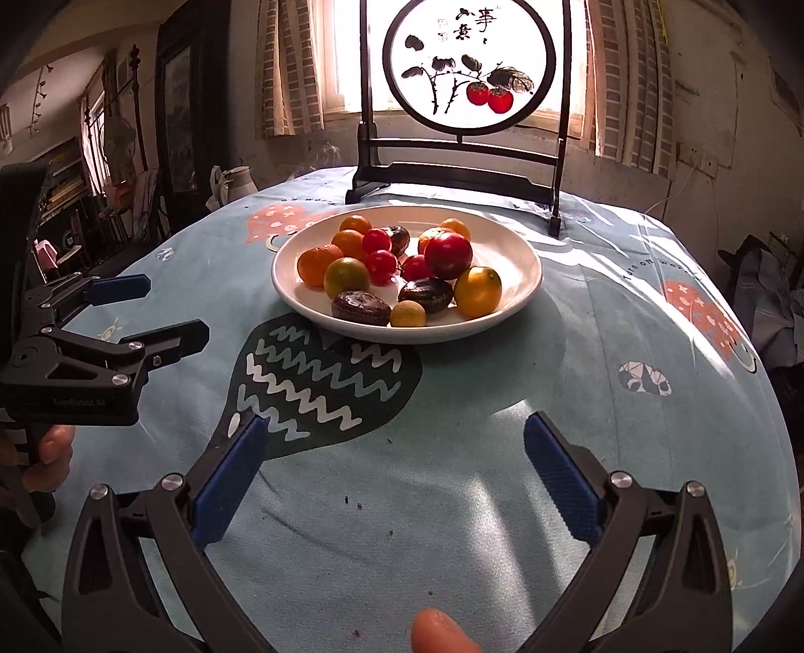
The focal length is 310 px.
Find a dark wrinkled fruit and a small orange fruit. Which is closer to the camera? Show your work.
Dark wrinkled fruit: at (433, 293), depth ~ 23.1 cm
Small orange fruit: at (314, 261), depth ~ 26.3 cm
Depths: 23.1 < 26.3
Closer: dark wrinkled fruit
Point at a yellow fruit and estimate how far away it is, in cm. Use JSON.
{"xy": [478, 289], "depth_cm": 21.6}
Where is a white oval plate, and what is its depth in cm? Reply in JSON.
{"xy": [503, 250], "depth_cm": 32.1}
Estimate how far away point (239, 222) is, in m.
0.429
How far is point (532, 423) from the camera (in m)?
0.101
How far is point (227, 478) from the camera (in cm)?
7.0
